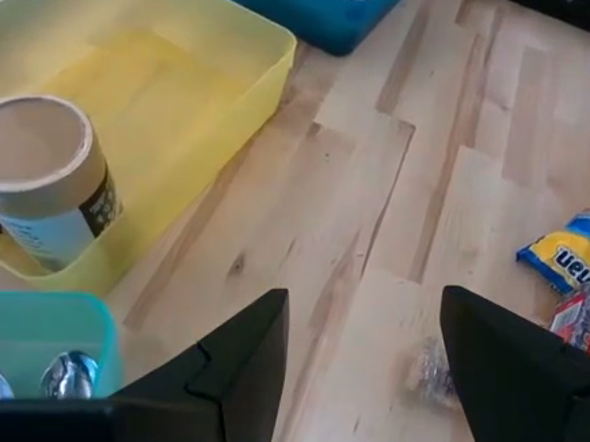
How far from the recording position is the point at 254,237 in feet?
1.065

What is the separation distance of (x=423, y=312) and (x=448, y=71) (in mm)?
274

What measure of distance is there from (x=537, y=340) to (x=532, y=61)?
512 millimetres

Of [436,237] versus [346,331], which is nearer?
[346,331]

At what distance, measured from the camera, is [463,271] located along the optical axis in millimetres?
330

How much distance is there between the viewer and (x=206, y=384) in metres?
0.062

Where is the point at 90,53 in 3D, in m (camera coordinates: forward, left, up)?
(0.400, 0.180, 0.148)

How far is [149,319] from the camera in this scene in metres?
0.286

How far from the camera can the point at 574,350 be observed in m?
0.068

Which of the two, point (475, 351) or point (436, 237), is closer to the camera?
point (475, 351)

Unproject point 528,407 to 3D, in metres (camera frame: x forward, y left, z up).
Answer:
(0.066, -0.037, -0.029)

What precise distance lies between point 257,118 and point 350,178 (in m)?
0.090

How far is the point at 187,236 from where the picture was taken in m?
0.319

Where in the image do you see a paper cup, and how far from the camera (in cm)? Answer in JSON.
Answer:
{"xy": [31, 171], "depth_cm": 20.4}

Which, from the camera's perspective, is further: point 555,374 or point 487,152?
point 487,152

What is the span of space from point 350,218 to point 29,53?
296 mm

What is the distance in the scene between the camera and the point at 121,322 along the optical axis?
0.929 ft

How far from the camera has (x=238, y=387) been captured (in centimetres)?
6.5
